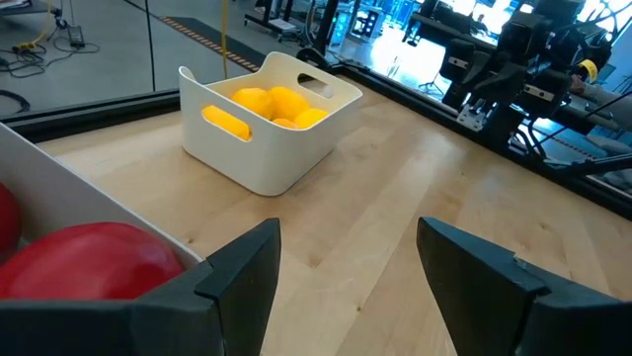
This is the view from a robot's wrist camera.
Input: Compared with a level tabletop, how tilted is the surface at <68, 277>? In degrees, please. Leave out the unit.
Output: 18
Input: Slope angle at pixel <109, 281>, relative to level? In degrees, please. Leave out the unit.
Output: 21
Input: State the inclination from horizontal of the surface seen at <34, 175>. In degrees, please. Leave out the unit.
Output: 83
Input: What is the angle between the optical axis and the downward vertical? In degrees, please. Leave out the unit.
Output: 57
